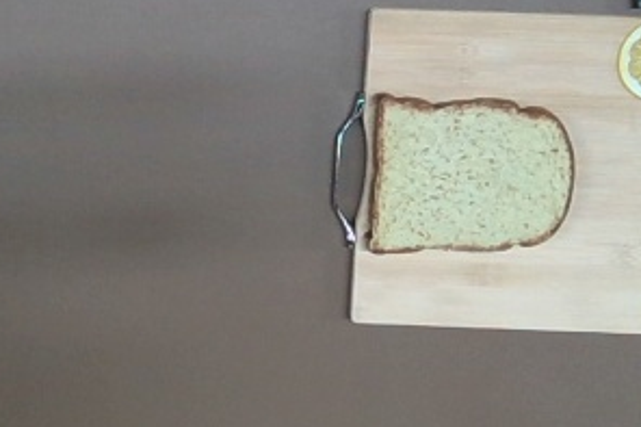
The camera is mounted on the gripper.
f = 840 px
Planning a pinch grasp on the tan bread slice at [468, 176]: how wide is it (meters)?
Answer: around 0.151 m
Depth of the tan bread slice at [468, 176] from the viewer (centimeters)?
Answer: around 61.2 cm
